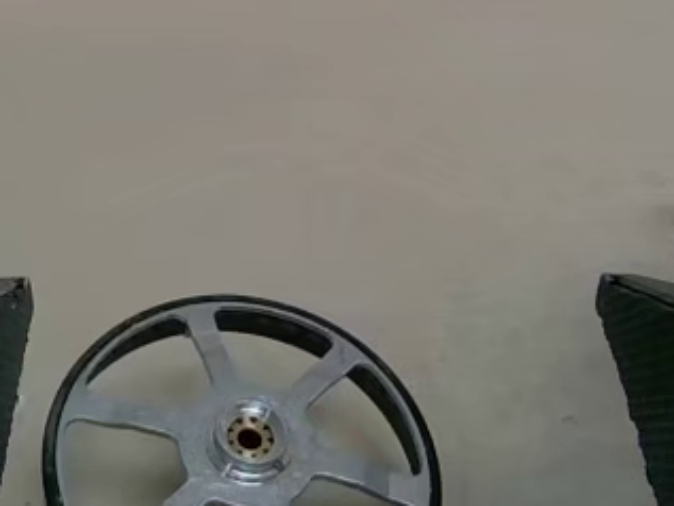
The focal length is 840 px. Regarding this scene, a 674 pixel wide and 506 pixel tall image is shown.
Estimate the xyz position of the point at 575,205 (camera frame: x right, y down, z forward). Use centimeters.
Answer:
(8.3, -1.7, 30.8)

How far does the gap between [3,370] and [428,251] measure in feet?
0.667

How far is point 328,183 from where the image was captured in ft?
1.030

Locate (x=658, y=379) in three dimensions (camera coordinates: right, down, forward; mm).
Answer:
(34, 14, 95)

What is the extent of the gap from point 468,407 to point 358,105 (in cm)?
18.9

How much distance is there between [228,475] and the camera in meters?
0.158

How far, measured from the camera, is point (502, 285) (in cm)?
26.6

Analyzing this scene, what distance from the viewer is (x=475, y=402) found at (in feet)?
0.722

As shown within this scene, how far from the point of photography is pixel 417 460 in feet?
0.574

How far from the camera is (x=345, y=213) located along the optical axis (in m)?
0.297

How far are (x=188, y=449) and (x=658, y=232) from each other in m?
0.197

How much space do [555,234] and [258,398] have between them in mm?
155

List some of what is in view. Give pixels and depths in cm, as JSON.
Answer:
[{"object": "spoked rotor", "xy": [243, 468], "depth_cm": 15.8}]

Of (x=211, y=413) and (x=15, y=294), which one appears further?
(x=211, y=413)

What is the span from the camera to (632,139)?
0.351 m

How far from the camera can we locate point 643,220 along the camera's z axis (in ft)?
0.989
